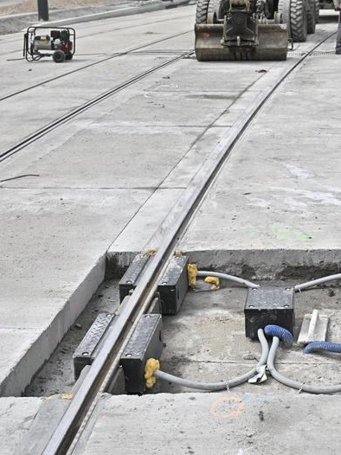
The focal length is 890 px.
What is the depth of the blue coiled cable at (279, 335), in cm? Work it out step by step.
Edge pixels: (263, 328), (293, 339)
True size ~ 20.1 cm
Size in pixels = sqrt((293 - 263)**2 + (339 - 328)**2) = 32 px
Distance = focal length * true size / size in pixels = 890 * 20.1 / 32 = 559.0 cm
